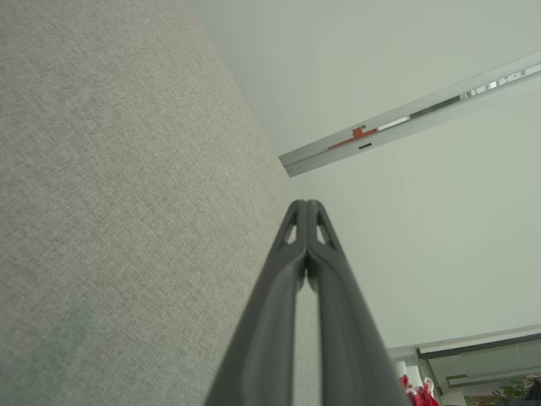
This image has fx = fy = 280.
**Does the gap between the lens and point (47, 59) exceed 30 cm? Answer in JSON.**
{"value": false}

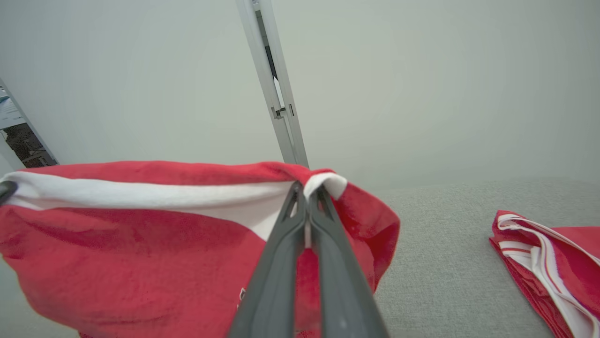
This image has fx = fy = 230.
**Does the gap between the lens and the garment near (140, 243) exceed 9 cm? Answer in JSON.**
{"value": true}

